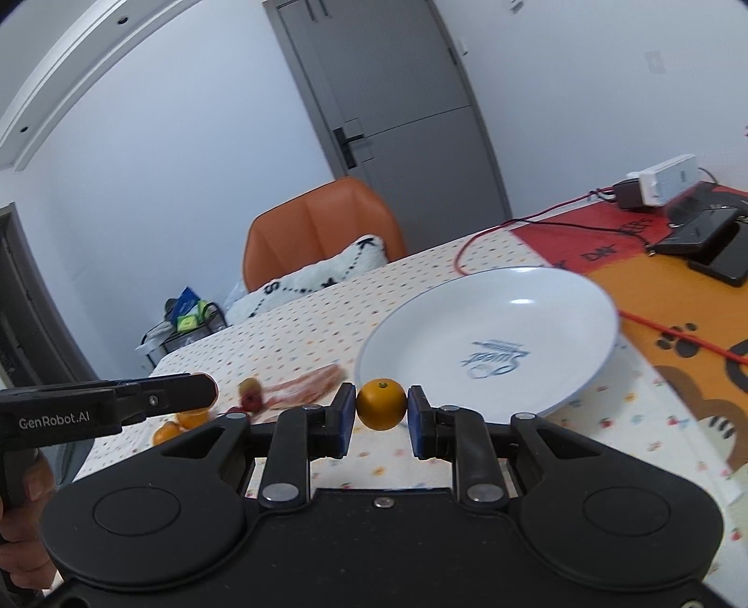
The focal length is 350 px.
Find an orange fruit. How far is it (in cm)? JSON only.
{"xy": [380, 401], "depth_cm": 12.3}
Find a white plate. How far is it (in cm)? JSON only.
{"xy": [502, 343], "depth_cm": 28.4}
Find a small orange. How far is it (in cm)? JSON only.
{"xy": [167, 427], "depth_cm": 30.9}
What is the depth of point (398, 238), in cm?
93.5
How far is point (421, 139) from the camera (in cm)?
172.1
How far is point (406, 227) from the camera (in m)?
1.926
